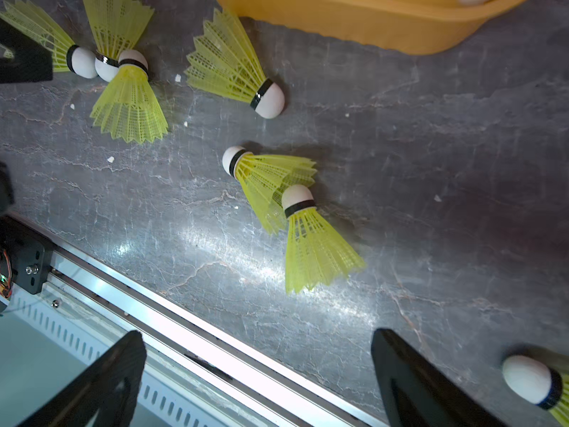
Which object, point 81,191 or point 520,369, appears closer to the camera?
point 520,369

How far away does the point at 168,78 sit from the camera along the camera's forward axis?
232 mm

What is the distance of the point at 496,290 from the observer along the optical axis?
0.208 metres

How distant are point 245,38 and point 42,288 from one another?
0.374 meters

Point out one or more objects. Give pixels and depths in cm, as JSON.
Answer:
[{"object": "grey table", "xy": [437, 148], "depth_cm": 20.4}]

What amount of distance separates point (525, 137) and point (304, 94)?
16.6cm

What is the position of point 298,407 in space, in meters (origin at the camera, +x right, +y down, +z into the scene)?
(0.012, 0.177, 0.241)

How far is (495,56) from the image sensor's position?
0.193 metres

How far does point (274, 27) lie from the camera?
0.699 ft

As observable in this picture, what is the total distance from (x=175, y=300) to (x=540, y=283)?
1.037 feet

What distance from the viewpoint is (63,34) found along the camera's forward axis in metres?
0.221

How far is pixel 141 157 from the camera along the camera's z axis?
0.803ft

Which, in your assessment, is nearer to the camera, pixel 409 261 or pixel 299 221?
pixel 299 221

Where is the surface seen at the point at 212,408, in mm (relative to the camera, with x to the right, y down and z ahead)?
(-79, 197, 255)

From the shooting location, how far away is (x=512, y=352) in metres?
0.210

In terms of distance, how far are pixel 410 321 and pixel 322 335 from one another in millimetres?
75

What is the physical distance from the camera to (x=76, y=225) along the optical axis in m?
0.266

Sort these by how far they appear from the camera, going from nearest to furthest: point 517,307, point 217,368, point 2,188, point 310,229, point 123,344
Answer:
1. point 2,188
2. point 123,344
3. point 310,229
4. point 517,307
5. point 217,368
